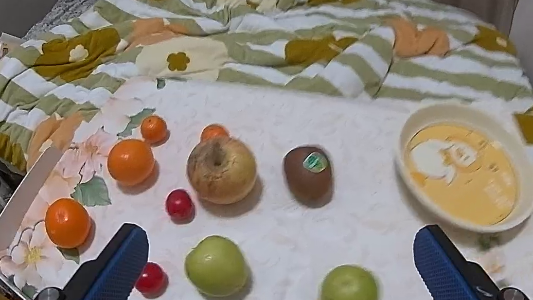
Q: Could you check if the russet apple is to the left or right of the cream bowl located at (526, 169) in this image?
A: left
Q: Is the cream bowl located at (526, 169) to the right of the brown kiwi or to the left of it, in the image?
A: right
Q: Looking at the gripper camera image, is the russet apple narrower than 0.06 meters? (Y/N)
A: N
